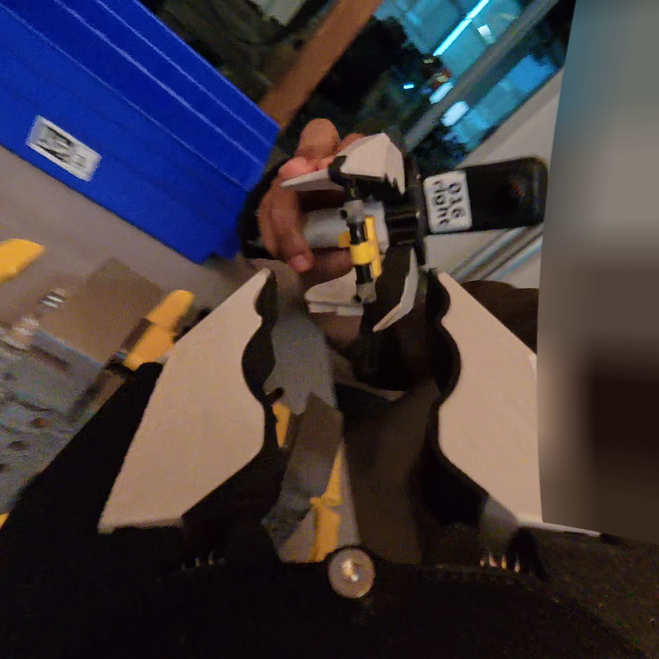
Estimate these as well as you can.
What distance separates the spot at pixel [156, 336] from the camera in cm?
16.9 centimetres, roughly.
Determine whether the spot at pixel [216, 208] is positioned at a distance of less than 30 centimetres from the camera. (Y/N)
N
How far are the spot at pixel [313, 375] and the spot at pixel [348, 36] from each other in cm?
257.8 centimetres
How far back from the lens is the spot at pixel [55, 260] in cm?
Around 30.4 centimetres.
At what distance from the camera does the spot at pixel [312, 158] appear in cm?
Somewhere near 24.2 centimetres.
